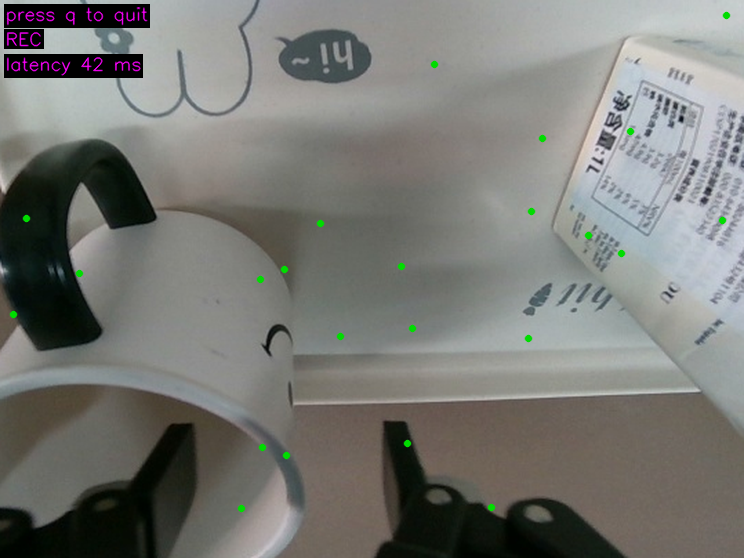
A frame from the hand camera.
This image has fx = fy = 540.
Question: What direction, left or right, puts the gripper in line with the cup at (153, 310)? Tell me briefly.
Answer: My answer: left.

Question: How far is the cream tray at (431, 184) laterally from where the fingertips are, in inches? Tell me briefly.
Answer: Around 1.9 inches right.

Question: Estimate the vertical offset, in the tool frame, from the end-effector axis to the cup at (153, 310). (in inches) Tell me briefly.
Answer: Estimate: 1.9 inches up.

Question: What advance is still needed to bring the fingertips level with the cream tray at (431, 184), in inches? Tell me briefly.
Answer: Approximately 1.3 inches.

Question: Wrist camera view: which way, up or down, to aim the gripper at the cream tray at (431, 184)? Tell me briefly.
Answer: Needs to go up.

